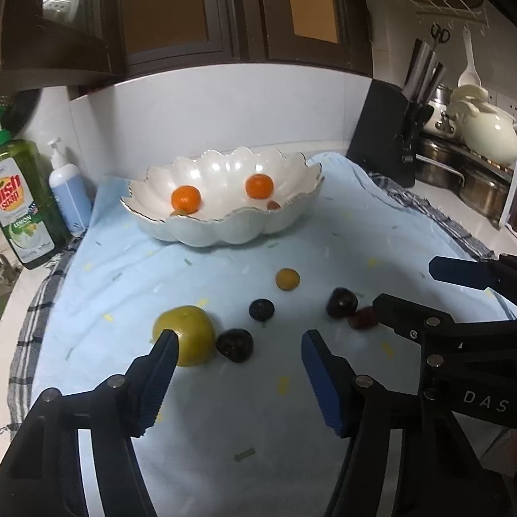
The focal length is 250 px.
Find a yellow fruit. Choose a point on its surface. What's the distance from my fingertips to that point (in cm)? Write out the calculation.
Where the fingertips would meet: pixel (239, 334), depth: about 13.1 cm
Yellow fruit: pixel (190, 322), depth: about 16.7 cm
Ahead = object depth - fingertip depth = 16.7 - 13.1 = 3.6 cm
Right of the fingertips: about -3.4 cm
Down from the fingertips: about 0.2 cm
Total distance = sqrt(ahead^2 + right^2 + down^2) = sqrt(3.6^2 + (-3.4)^2 + 0.2^2) = 5.0 cm
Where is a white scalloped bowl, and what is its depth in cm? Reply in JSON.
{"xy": [228, 216], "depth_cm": 22.2}
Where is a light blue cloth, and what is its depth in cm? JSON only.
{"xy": [358, 241], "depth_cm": 28.1}
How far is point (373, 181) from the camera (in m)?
0.430
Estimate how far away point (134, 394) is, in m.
0.067
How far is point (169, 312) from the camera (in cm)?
17.2
